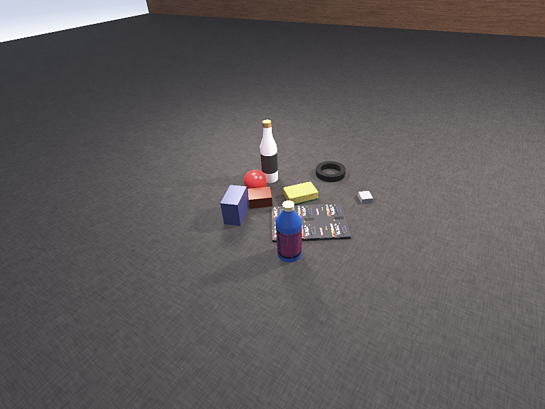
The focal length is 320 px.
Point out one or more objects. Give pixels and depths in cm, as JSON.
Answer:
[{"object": "block", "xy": [234, 205], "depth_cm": 97.2}, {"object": "sponge", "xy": [300, 193], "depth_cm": 108.5}, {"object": "box", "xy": [259, 198], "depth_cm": 106.8}]

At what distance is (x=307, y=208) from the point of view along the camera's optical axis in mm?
1058

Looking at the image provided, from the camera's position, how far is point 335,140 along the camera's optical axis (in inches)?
56.90

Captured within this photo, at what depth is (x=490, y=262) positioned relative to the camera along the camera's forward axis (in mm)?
859

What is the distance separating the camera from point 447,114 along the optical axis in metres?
1.60

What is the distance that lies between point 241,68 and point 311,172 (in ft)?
4.97

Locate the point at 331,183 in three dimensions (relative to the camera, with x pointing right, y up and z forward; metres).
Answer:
(0.217, 0.077, 1.181)

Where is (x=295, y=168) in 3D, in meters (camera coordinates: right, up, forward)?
(0.091, 0.142, 1.273)

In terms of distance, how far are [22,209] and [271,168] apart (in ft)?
2.96

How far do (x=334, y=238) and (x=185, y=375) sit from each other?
0.53 meters

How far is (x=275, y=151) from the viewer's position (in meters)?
1.14

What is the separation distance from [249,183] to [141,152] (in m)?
0.63

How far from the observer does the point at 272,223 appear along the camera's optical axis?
1011mm

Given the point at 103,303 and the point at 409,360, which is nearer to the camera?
the point at 409,360

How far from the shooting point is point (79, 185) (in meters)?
1.25

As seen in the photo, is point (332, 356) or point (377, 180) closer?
point (332, 356)

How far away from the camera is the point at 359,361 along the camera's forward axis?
671 millimetres

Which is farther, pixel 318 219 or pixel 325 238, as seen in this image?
pixel 318 219
